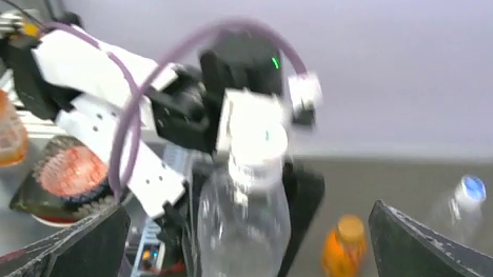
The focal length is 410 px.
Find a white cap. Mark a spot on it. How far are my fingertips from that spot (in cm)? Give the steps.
Where the fingertips would meet: pixel (248, 214), depth ~ 14.9 cm
White cap: pixel (471, 191), depth ~ 52.8 cm
Forward = object depth - fingertip depth = 52.8 - 14.9 = 37.9 cm
Right of the fingertips ~ 27.7 cm
Down from the fingertips ~ 2.2 cm
Distance = sqrt(forward**2 + right**2 + down**2) = sqrt(37.9**2 + 27.7**2 + 2.2**2) = 47.0 cm
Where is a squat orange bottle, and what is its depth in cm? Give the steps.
Position in the image: (344, 252)
Opposite edges: (325, 241), (365, 255)
Span in pixels = sqrt((365 - 325)**2 + (255 - 241)**2) = 42 px
True span ~ 6.3 cm
Distance = focal length * true span / span in pixels = 410 * 6.3 / 42 = 61.5 cm
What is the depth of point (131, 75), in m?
0.417
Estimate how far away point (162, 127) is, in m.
0.430
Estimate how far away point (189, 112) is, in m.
0.397
